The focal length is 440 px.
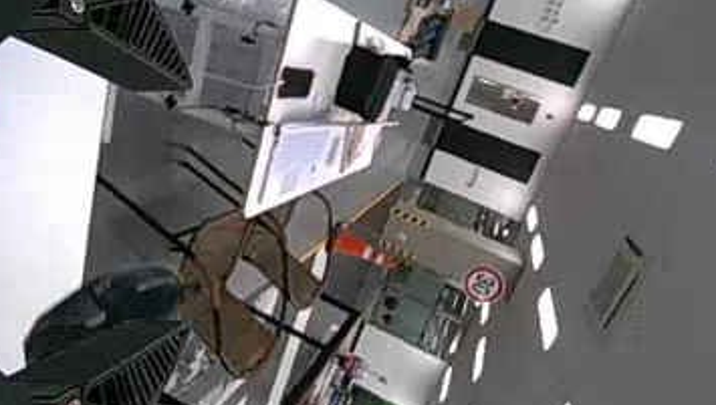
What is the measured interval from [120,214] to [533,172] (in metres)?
8.332

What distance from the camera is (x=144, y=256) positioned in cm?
200.2

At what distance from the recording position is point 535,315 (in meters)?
5.679

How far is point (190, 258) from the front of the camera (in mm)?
1453

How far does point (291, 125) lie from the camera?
3.821 feet

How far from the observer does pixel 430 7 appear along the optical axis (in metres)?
4.741

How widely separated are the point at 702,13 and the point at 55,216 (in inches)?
233.64

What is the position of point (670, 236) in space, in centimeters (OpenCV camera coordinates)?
(234.0, 25.7, 329.6)

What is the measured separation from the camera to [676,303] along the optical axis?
2.870m

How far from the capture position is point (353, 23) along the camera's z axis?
137.9 cm

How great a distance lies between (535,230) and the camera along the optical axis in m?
7.753

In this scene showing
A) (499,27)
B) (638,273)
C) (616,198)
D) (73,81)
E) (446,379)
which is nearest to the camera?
(73,81)

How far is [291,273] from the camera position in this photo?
2.106 meters

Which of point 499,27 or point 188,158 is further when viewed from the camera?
point 499,27

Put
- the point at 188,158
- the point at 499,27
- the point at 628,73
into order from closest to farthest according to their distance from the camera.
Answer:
the point at 188,158
the point at 628,73
the point at 499,27

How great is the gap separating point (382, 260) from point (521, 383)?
2.139 m

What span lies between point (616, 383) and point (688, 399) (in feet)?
2.590

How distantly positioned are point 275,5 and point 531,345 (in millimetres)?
4891

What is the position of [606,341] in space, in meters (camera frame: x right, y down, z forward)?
(2.010, 1.131, 3.554)

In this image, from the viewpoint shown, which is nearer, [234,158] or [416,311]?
[234,158]

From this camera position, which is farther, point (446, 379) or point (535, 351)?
point (446, 379)

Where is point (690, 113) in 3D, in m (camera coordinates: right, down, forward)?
(2.874, -0.768, 3.811)

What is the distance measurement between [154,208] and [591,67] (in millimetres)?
8526
